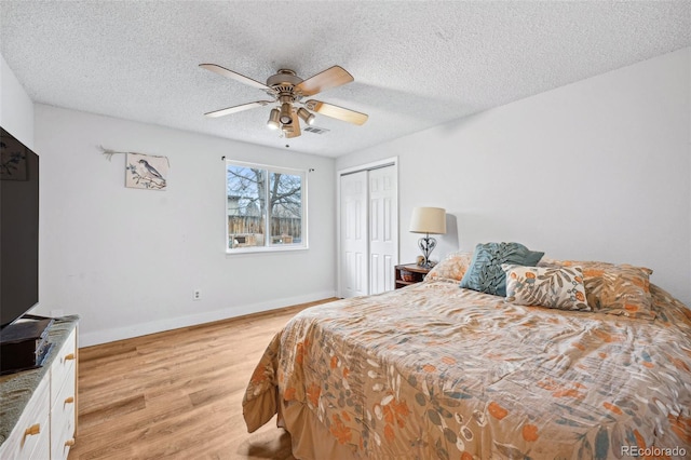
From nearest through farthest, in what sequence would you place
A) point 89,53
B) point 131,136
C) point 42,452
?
point 42,452 < point 89,53 < point 131,136

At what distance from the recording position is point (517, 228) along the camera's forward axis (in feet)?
9.05

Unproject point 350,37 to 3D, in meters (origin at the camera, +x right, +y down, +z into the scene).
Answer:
(0.03, -1.17, 1.79)

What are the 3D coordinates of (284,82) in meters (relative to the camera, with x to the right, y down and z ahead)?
(-0.42, -1.02, 2.03)

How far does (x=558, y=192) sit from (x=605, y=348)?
67.8 inches

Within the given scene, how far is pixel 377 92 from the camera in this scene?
8.34 feet

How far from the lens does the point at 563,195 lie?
8.19 feet

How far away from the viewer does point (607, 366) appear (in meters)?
1.02

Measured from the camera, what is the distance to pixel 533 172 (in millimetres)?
2662

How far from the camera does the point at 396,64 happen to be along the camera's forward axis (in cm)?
210

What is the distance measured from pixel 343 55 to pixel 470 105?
1491 mm

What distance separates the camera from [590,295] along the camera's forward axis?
182 cm

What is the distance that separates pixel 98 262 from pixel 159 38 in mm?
2400

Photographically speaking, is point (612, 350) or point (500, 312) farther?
point (500, 312)

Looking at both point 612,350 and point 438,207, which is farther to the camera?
point 438,207

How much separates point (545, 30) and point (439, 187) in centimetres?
180

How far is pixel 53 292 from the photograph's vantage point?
111 inches

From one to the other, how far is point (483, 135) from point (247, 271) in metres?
3.30

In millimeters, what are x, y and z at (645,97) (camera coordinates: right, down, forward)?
(2132, -941, 2092)

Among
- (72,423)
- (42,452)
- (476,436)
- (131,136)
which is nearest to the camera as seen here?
(476,436)

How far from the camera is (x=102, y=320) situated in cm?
303

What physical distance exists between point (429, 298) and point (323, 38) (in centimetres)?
182
